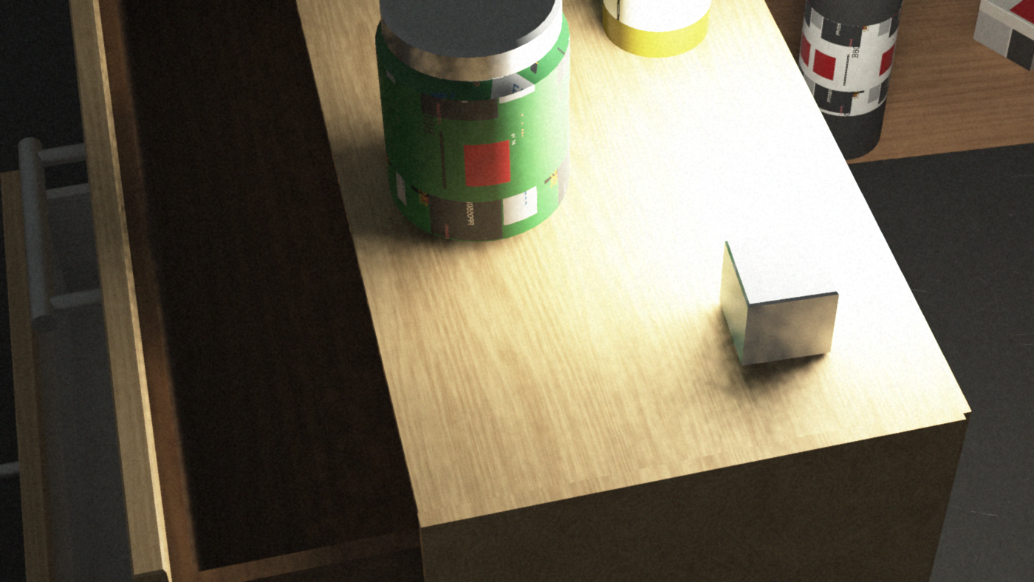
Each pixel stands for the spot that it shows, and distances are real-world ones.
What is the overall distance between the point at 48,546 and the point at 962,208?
2.050ft

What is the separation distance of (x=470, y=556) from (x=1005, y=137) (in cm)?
71.4

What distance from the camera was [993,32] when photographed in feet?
4.34

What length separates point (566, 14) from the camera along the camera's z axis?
84.9 centimetres

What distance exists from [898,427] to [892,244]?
539 millimetres

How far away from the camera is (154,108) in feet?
3.19

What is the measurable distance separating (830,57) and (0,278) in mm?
546

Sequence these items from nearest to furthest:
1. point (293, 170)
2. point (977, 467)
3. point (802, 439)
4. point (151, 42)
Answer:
point (802, 439)
point (293, 170)
point (151, 42)
point (977, 467)

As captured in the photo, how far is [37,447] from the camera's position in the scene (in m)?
0.98

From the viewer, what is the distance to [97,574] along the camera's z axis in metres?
1.04

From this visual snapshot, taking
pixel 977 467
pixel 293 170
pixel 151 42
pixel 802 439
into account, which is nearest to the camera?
pixel 802 439

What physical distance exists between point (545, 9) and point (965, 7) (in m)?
0.75

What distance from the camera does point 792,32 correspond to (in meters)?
1.35

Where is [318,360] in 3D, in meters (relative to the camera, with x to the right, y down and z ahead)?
(-0.089, 0.031, 0.854)

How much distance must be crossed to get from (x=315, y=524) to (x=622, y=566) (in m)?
0.15

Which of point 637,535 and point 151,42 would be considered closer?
point 637,535

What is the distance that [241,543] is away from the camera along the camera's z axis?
78.8 cm

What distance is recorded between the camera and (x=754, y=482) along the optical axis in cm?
68.8

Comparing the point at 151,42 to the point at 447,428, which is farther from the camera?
the point at 151,42

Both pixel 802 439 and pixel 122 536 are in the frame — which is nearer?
pixel 802 439

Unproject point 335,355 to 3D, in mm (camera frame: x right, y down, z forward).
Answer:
(-82, 29, 856)

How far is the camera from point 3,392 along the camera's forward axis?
114.3 cm

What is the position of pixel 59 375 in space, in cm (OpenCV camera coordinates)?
(-25.3, 4.7, 104.9)
